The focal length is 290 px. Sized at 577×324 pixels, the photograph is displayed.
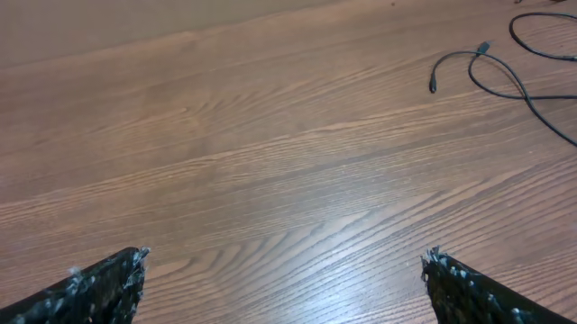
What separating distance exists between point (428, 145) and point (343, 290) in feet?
0.86

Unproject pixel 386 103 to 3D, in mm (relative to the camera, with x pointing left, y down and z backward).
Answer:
(-171, -105, -518)

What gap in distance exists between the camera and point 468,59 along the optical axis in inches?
22.25

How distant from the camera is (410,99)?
51.8 centimetres

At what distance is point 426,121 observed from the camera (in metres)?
0.49

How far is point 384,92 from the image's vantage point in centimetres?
53.2

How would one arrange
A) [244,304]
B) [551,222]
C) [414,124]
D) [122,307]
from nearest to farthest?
[122,307] < [244,304] < [551,222] < [414,124]

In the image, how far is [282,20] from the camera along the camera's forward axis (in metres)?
0.68

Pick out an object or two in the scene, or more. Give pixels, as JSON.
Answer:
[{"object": "cables", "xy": [490, 76]}]

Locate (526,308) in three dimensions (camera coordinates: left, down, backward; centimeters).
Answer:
(-5.0, 3.1, -6.1)

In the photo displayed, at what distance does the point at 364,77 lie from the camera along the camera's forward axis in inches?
21.90

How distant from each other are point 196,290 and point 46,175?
0.34 meters

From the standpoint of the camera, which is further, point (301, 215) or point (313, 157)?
point (313, 157)

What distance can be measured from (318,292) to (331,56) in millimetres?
451

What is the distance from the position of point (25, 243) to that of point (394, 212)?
0.53 metres

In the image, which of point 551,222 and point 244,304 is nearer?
point 244,304

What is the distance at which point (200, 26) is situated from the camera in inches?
26.86

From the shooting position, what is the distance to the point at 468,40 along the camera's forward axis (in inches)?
23.44
